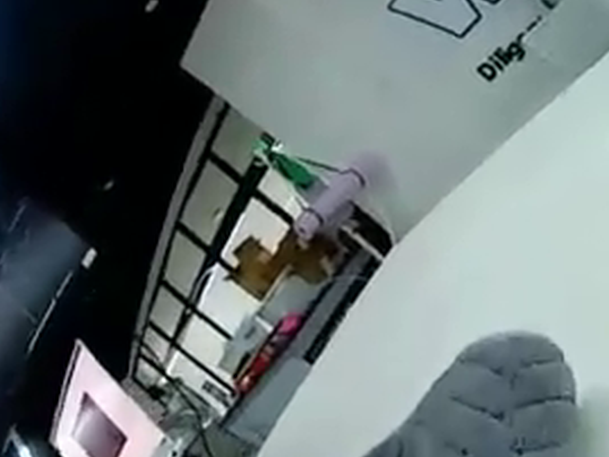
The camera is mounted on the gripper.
- How distant is the spot at (499, 417) from the spot at (401, 168)? (Unit: feet)
= 8.5
- How far is the spot at (499, 417) from me, looking through this camera? (Unit: feet)
= 0.4
- Between the spot at (241, 159) and the spot at (53, 249), what's closest to the camera?
= spot at (53, 249)
- From the spot at (53, 249), how far is the spot at (241, 159)? (Unit: feet)
= 10.2
- Estimate, in the real 3D scene, the distance from the spot at (284, 243) to the spot at (232, 231). (Unit: feet)
= 4.7
